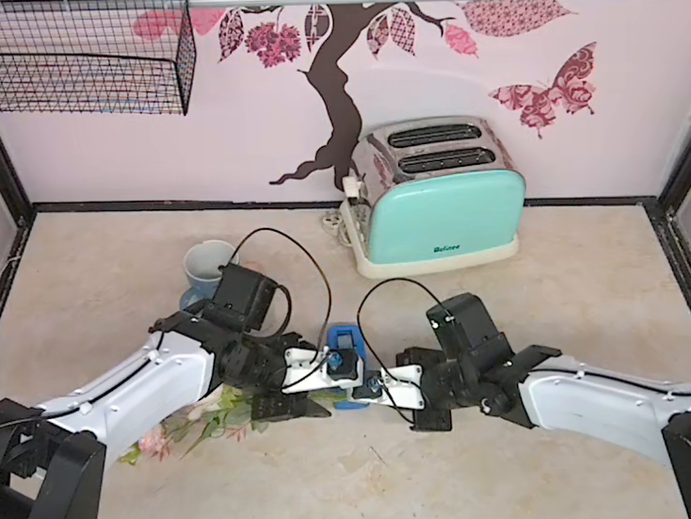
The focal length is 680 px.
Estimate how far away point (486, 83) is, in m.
1.105
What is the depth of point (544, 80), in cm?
111.0
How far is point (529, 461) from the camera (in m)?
0.929
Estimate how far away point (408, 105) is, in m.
1.137
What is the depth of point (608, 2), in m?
0.997
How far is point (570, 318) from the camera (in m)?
1.080
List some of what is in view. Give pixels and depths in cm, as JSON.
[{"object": "mint green toaster", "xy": [443, 194], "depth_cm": 101.0}]
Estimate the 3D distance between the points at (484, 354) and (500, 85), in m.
0.548
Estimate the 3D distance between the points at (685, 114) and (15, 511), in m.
1.171
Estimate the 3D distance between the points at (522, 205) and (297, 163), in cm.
40.4
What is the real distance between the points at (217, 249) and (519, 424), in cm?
53.2
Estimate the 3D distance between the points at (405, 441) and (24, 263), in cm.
70.0
